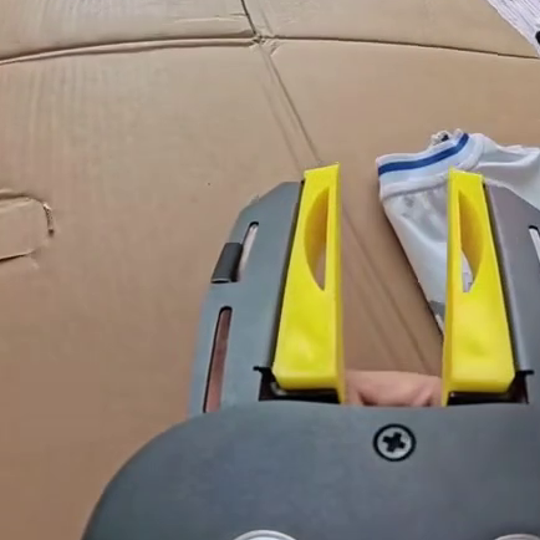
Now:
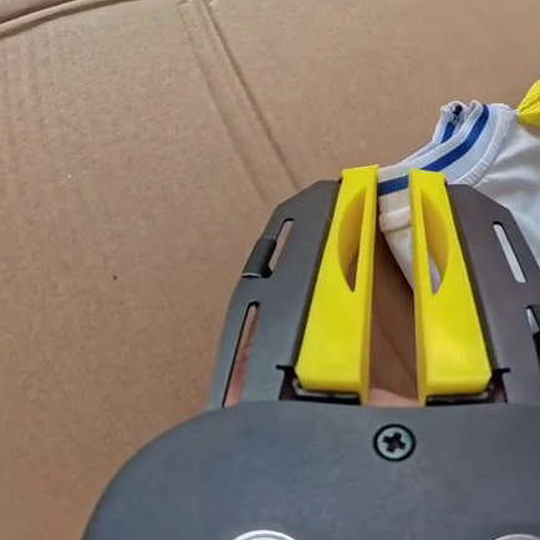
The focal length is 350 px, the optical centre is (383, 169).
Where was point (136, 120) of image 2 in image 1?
[221, 120]
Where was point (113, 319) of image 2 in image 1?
[188, 237]
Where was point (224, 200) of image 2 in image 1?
[277, 177]
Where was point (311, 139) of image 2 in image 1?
[339, 150]
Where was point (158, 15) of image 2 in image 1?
[238, 60]
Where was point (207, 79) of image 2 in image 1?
[270, 104]
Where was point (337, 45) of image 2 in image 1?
[361, 94]
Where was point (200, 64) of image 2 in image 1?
[266, 94]
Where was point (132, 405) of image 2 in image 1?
[186, 299]
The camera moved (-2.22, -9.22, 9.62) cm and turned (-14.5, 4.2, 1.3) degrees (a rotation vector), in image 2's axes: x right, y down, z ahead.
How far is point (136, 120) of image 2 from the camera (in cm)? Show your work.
In image 1: (221, 120)
Lens distortion: too large to triangulate
Depth ~ 20.3 cm
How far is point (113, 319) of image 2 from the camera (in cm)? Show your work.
In image 1: (188, 237)
Lens distortion: too large to triangulate
Depth ~ 15.6 cm
